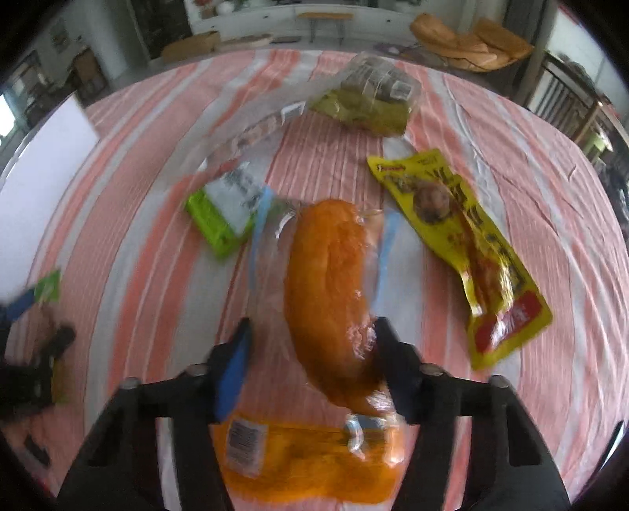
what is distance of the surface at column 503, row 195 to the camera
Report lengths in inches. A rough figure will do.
6

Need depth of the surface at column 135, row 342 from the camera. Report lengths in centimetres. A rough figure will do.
12

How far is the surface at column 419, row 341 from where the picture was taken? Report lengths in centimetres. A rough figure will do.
12

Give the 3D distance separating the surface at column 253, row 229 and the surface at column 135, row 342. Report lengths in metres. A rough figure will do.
0.11

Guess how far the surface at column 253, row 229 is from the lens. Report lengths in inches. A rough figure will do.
6

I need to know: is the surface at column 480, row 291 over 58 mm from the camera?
Yes.

